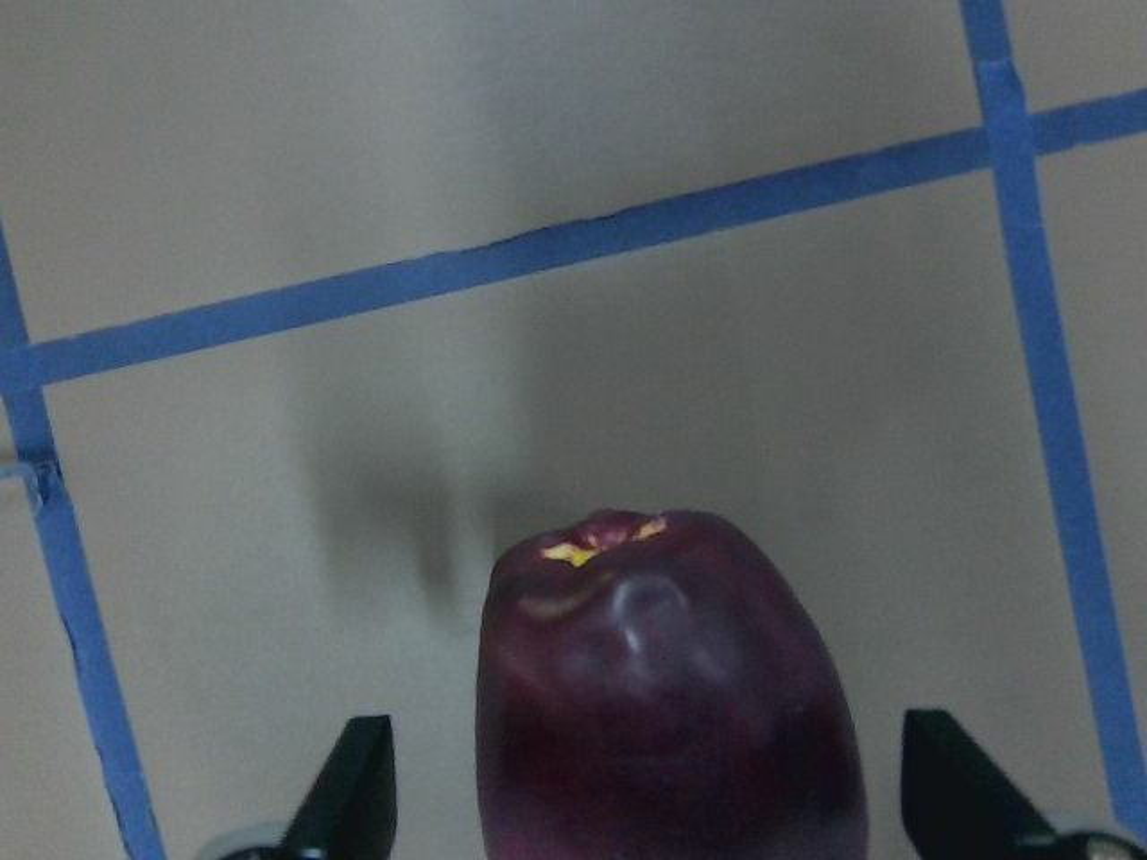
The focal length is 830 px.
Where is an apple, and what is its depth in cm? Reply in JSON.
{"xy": [667, 701], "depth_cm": 15.2}
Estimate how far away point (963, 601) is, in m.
0.20
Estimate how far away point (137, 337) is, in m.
0.19
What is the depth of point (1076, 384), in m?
0.19
